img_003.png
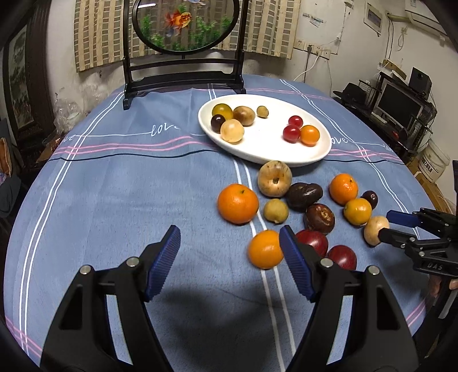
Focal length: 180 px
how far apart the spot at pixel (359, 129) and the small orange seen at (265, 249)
504mm
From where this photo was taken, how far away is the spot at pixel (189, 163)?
250mm
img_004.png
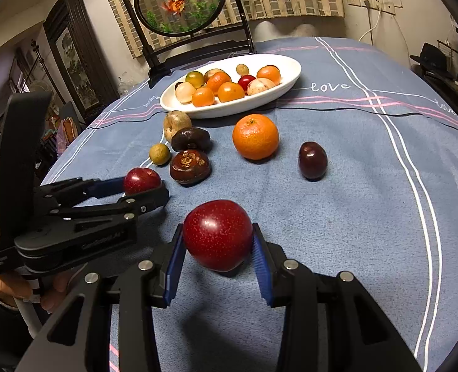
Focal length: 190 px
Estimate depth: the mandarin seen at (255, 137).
166mm
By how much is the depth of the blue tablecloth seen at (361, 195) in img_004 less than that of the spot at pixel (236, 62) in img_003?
325mm
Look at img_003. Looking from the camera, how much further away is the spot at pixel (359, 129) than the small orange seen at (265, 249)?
269mm
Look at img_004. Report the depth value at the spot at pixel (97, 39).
991mm
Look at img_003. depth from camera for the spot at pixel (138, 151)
258mm
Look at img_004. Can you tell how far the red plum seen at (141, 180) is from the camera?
167mm
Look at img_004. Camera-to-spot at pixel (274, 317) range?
95mm
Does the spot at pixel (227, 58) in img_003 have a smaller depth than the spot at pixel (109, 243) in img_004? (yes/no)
No
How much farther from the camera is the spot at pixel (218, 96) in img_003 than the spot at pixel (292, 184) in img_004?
312mm
